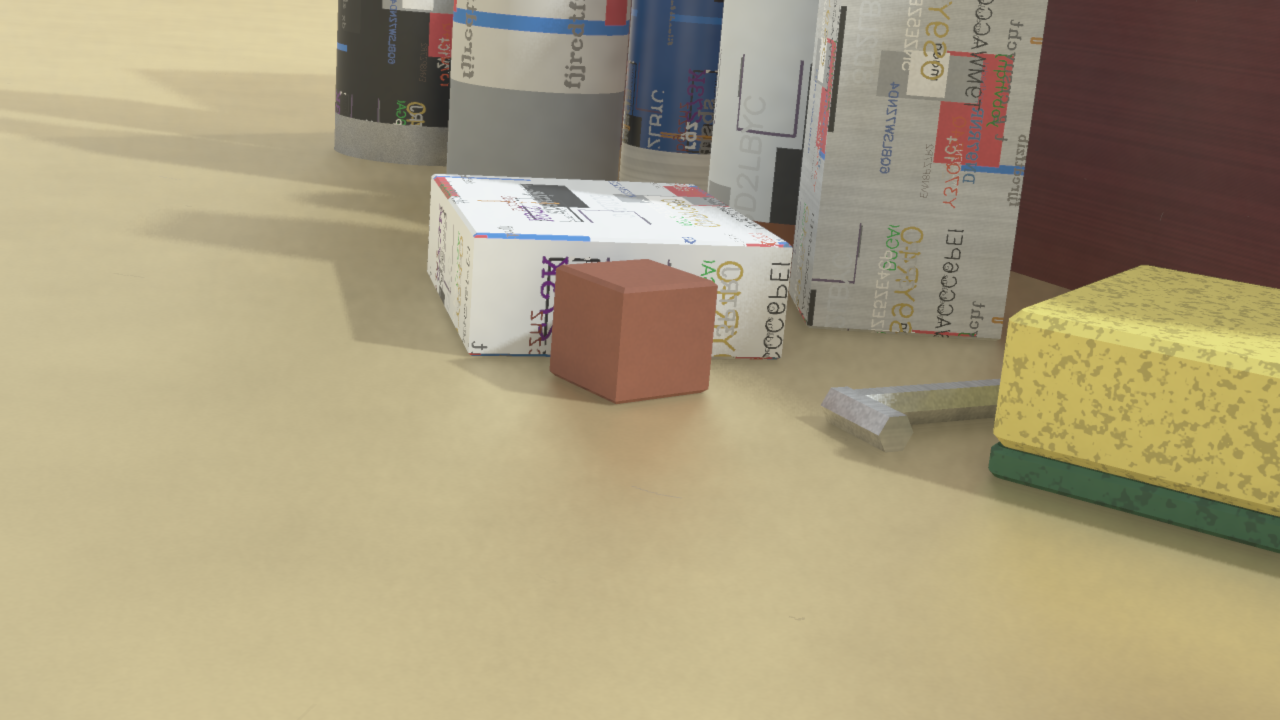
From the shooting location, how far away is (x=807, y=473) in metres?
0.290

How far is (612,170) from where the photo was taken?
54.9 centimetres

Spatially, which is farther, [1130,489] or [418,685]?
[1130,489]

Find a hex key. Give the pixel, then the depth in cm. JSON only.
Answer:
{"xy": [919, 402], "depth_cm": 32.3}

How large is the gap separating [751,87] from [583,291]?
14.8cm

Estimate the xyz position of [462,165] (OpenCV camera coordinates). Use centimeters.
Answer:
(-6.0, -6.6, 53.9)

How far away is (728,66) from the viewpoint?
1.511 feet

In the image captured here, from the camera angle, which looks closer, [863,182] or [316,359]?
[316,359]

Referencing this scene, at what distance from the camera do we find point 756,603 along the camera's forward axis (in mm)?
231

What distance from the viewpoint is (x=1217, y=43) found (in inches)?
16.66

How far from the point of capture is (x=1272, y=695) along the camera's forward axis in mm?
215

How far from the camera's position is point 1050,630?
23.0 centimetres

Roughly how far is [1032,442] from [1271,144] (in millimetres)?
167

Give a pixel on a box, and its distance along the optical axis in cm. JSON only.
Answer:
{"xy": [579, 222], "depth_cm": 36.6}

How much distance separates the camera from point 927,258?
1.301 feet

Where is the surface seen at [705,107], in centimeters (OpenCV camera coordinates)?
(2.4, -9.3, 59.0)

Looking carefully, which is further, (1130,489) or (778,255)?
(778,255)

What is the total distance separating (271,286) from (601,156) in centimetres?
16.9

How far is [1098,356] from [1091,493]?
0.98 inches
